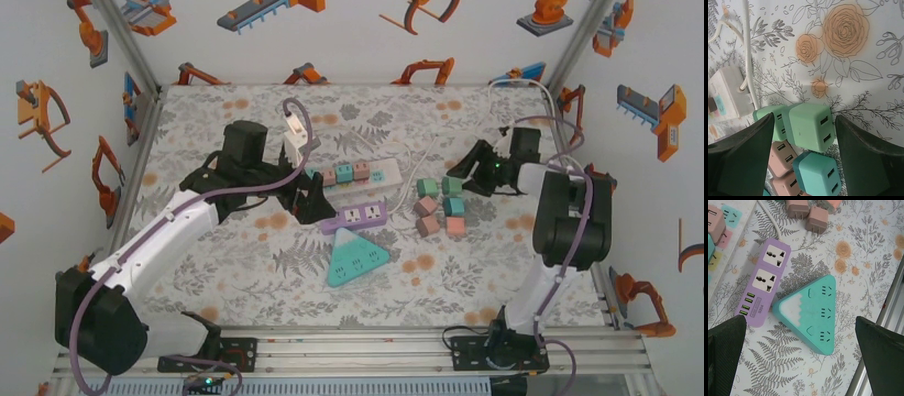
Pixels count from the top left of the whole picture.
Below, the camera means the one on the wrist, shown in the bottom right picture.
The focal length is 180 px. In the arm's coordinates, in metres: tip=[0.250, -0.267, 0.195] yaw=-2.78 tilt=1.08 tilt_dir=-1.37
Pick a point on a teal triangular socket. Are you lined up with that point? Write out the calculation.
Teal triangular socket: pixel (811, 312)
Where the gripper would land, going straight down: (771, 325)
Gap right in the picture: about 0.065 m
Gap up in the picture: about 0.022 m
Picture right, in the arm's axes = (cos(yaw), sin(yaw)) = (cos(-2.78), sin(-2.78)) = (-0.935, -0.354)
Picture up, in the arm's axes = (-sin(yaw), cos(yaw)) = (0.354, -0.935)
Move = gap right * picture right + gap up * picture up = 0.065 * (-0.935, -0.354) + 0.022 * (0.354, -0.935) = (-0.053, -0.044) m
New position = tip + move = (0.250, -0.267) + (-0.053, -0.044) = (0.197, -0.311) m
Length of the move = sqrt((-0.053)^2 + (-0.044)^2) = 0.069 m
Lined up (within 0.02 m)? 0.069 >= 0.02, so no
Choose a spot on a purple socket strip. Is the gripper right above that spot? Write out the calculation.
Purple socket strip: pixel (764, 280)
Where the gripper would land, going straight down: (771, 325)
Gap right in the picture: about -0.019 m
Gap up in the picture: about 0.075 m
Picture right, in the arm's axes = (cos(yaw), sin(yaw)) = (cos(-2.78), sin(-2.78)) = (-0.935, -0.354)
Picture up, in the arm's axes = (-sin(yaw), cos(yaw)) = (0.354, -0.935)
Move = gap right * picture right + gap up * picture up = -0.019 * (-0.935, -0.354) + 0.075 * (0.354, -0.935) = (0.044, -0.063) m
New position = tip + move = (0.250, -0.267) + (0.044, -0.063) = (0.294, -0.330) m
Length of the move = sqrt(0.044^2 + (-0.063)^2) = 0.077 m
Lined up (within 0.02 m)? 0.077 >= 0.02, so no
